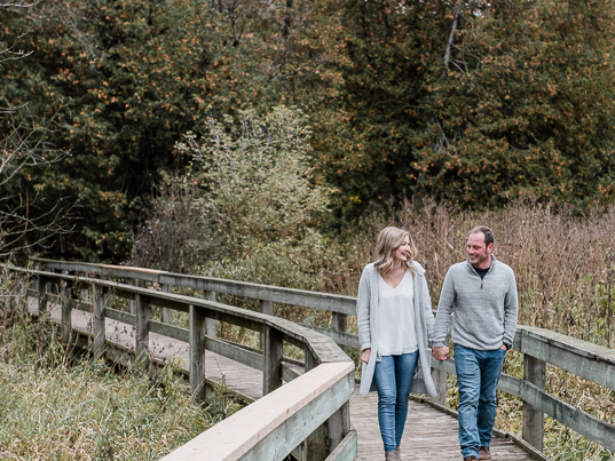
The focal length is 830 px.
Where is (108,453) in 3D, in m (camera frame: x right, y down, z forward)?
(-1.60, 1.81, 6.79)

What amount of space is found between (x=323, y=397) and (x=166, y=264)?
43.7ft

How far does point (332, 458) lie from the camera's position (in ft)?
13.7

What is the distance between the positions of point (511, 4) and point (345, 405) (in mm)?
20865

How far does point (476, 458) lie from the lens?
5.64m

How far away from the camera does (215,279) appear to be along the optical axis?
38.8 ft

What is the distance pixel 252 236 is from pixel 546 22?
40.1 ft

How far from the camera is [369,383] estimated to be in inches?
229

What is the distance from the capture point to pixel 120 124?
898 inches

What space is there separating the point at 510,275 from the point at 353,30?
68.1 feet

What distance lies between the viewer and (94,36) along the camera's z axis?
22.2 meters

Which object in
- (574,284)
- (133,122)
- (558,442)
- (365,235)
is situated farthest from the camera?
(133,122)

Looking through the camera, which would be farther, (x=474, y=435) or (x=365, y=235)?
(x=365, y=235)

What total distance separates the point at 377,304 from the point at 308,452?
148cm

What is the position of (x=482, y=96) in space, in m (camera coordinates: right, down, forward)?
(4.98, -3.78, 23.57)

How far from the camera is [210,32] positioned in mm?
22813

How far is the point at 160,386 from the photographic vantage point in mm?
9324

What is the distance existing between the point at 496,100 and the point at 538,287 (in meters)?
14.4

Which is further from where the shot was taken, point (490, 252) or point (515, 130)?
point (515, 130)

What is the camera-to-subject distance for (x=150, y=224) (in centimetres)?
1773

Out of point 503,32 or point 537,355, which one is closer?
point 537,355

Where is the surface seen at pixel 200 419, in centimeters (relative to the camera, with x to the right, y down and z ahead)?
(-100, 179, 787)

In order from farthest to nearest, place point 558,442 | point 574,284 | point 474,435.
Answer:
point 574,284, point 558,442, point 474,435
